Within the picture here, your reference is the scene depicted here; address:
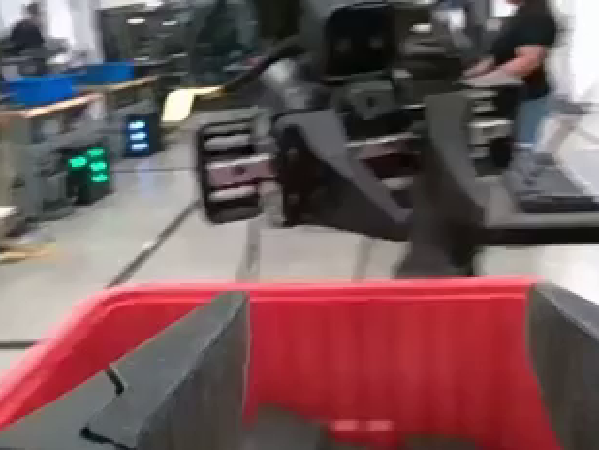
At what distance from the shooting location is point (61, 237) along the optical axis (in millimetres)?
4067

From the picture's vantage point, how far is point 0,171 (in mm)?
4369

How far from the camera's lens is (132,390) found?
70 mm

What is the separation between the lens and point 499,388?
1.860ft

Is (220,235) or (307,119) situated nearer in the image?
(307,119)

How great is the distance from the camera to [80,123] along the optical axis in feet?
17.30

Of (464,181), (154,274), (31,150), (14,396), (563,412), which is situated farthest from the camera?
(31,150)

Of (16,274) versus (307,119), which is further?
(16,274)

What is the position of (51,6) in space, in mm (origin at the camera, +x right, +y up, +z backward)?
(-2109, 1862, -5330)

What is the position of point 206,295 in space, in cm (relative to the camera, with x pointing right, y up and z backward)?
(-8.6, -6.5, -59.3)

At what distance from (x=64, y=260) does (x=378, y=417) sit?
133.46 inches

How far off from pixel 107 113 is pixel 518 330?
5569mm

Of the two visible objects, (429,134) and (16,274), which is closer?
(429,134)

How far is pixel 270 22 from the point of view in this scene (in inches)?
14.59

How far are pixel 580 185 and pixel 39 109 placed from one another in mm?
4099

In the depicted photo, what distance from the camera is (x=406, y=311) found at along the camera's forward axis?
1.853ft

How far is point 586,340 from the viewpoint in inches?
3.26

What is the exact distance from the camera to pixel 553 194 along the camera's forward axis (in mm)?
1160

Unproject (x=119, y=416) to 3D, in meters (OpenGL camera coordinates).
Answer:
(-0.018, -0.019, -0.065)

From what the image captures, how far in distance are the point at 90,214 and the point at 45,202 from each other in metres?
0.35

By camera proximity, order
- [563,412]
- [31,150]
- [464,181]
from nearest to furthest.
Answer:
[563,412], [464,181], [31,150]

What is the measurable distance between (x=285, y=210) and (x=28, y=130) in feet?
15.02

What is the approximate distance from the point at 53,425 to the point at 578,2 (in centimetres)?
601.3
